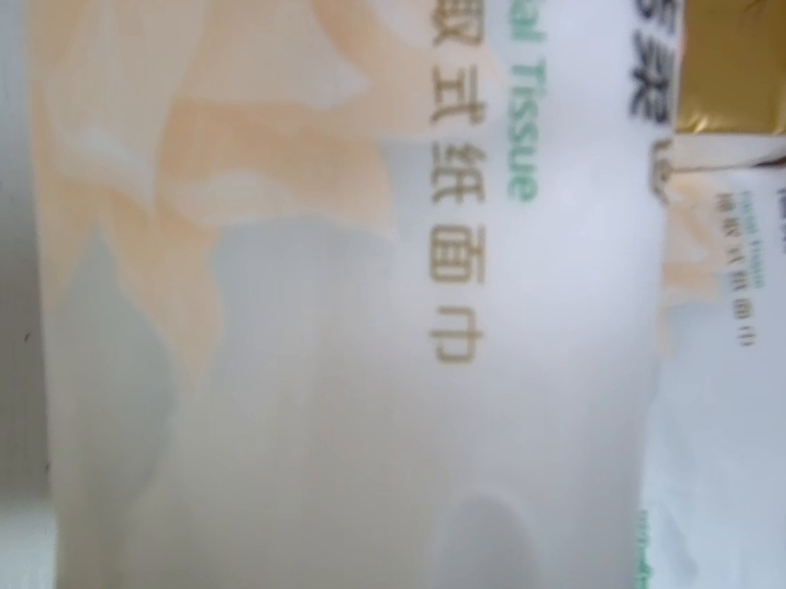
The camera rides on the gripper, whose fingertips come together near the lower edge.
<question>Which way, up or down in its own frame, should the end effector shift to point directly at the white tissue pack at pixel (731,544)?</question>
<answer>down</answer>
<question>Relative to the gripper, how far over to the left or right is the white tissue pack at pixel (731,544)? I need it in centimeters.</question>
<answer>12.1 to the right</answer>
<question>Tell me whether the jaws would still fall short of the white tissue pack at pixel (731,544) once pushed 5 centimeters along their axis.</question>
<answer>No</answer>
